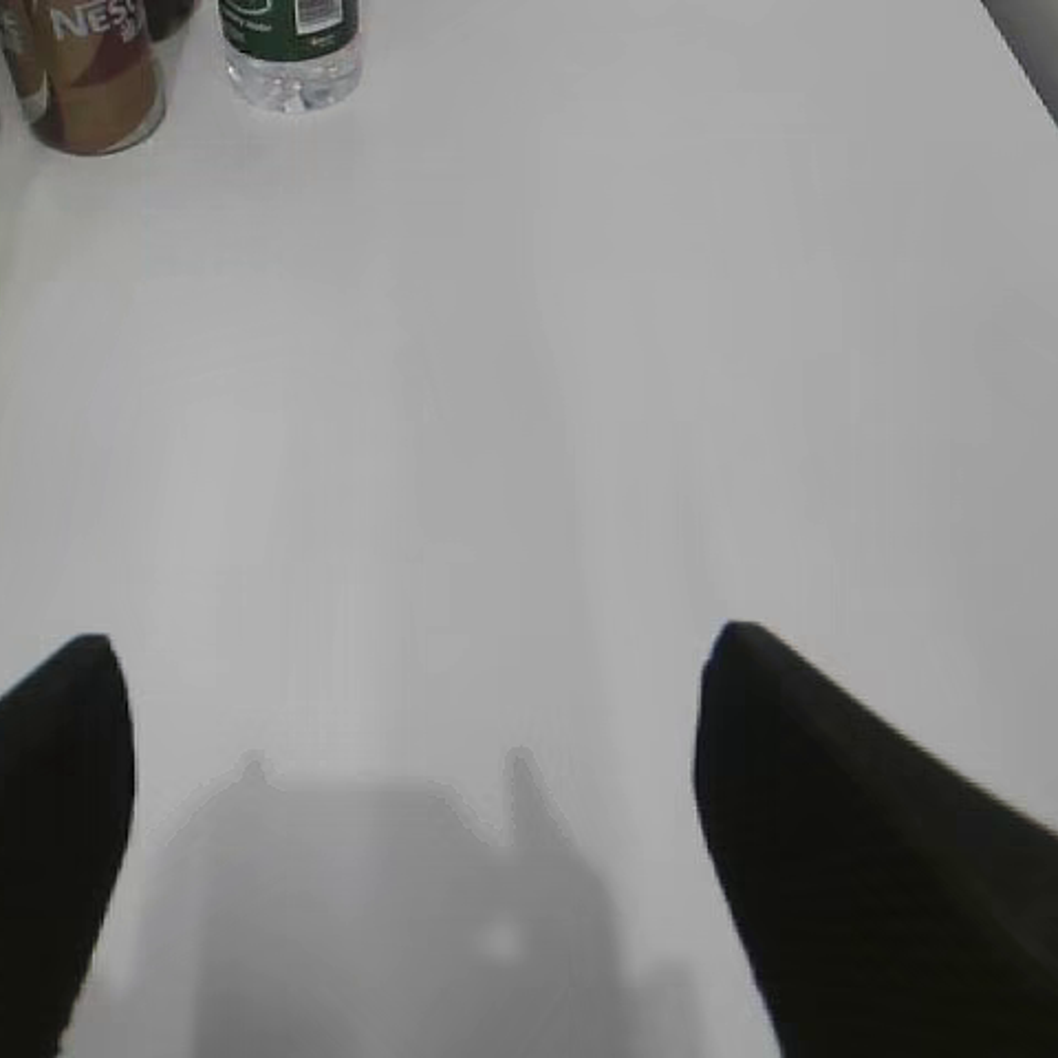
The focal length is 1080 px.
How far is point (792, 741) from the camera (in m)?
0.096
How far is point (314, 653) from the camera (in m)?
0.305
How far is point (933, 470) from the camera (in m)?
0.344
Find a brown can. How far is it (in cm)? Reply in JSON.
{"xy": [82, 60], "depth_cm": 38.7}
